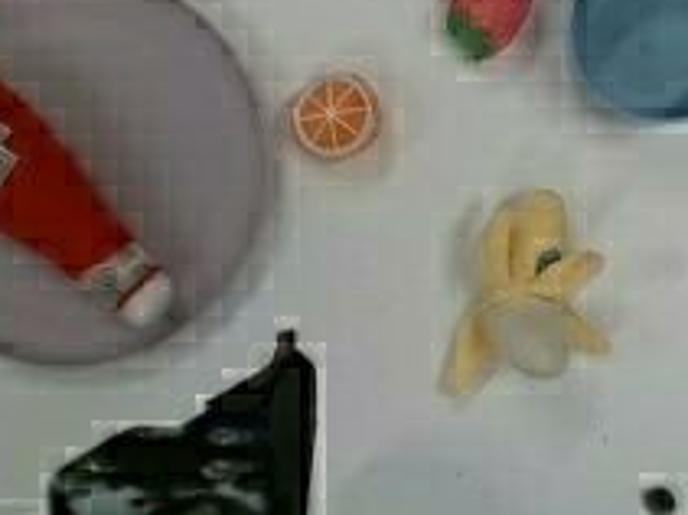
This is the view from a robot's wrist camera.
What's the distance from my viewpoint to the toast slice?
toast slice not found
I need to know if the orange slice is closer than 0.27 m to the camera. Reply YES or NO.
NO
